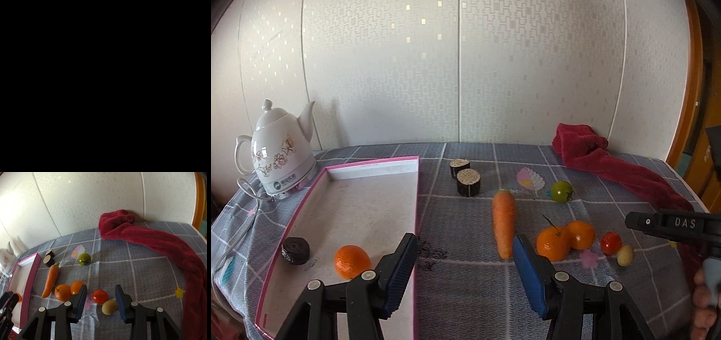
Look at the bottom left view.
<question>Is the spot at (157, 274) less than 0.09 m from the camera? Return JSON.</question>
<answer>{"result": false}</answer>
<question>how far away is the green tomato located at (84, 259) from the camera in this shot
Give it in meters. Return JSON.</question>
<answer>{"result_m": 0.210}</answer>
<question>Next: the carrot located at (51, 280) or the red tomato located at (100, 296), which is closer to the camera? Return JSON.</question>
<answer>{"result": "red tomato"}</answer>
